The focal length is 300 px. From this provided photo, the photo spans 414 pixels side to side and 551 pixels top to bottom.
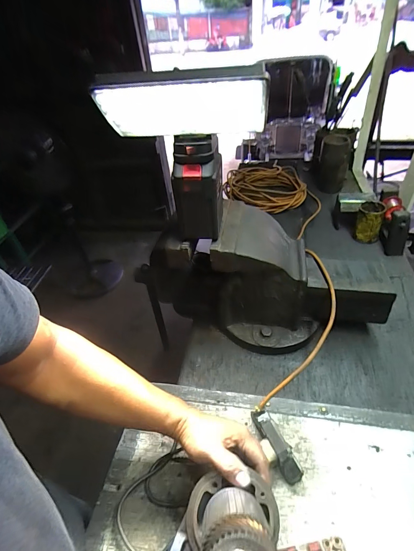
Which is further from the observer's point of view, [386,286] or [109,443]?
[109,443]

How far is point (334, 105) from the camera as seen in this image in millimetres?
1368

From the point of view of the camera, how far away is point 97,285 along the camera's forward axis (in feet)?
6.963

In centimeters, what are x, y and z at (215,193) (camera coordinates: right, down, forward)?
(1.4, -13.7, 49.7)

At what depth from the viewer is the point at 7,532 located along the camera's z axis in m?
0.240

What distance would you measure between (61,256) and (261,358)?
185.2 centimetres

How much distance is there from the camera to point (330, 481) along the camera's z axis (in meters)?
0.471

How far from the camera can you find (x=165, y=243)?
0.566 meters

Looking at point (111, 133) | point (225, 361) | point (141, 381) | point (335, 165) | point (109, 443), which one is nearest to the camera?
point (141, 381)

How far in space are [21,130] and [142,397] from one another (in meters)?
1.542

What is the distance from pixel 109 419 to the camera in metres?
0.432

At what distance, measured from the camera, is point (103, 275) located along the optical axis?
218.6cm

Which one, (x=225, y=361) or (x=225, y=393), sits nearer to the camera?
(x=225, y=393)

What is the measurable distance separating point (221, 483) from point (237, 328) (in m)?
0.363

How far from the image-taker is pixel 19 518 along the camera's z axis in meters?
0.258

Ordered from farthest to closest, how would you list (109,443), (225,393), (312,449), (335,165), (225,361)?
(109,443) > (335,165) > (225,361) > (225,393) > (312,449)

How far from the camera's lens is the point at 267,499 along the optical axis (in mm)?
376

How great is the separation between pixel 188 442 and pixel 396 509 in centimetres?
32.5

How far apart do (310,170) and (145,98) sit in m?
1.218

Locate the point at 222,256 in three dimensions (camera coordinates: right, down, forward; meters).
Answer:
(0.028, -0.035, 0.555)

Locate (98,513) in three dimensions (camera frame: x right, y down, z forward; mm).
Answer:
(-168, 370, 463)

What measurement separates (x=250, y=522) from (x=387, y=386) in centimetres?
47.4

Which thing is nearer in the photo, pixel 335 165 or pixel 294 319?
pixel 294 319
